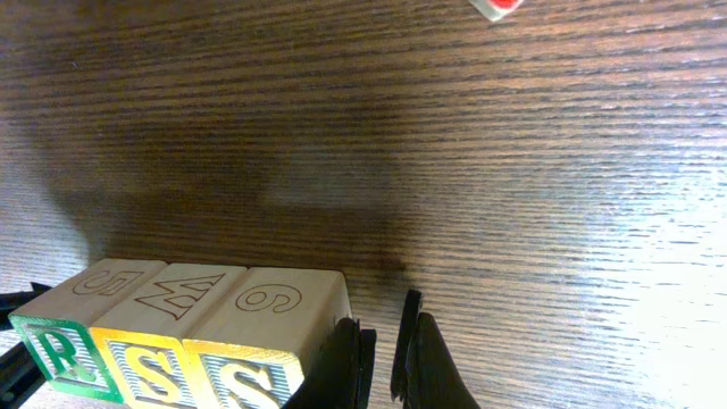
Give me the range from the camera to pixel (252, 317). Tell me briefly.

In this image, the depth of pixel (252, 317) is roughly 3.5 inches.

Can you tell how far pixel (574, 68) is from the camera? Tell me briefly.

Pixel (574, 68) appears at a camera distance of 2.7 inches.

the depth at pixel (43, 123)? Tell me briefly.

The camera is separated from pixel (43, 123) by 4.4 inches.

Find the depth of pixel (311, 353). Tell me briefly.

The depth of pixel (311, 353) is 3.3 inches.

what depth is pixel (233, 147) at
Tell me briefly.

Along the camera's viewing axis, pixel (233, 147) is 3.8 inches out.

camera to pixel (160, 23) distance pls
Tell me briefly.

From the lens, pixel (160, 23) is about 3.5 inches away.

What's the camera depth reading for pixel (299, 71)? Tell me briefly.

The estimated depth of pixel (299, 71) from the camera is 3.3 inches.

